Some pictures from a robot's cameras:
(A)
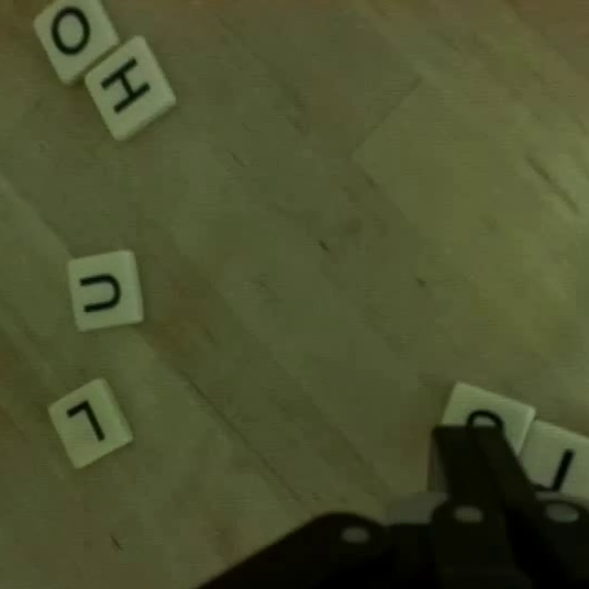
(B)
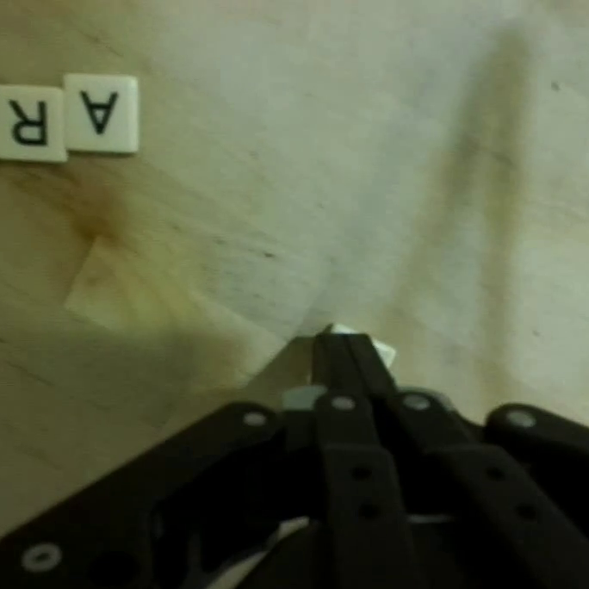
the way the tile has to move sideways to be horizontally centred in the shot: right.
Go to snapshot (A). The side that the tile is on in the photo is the left.
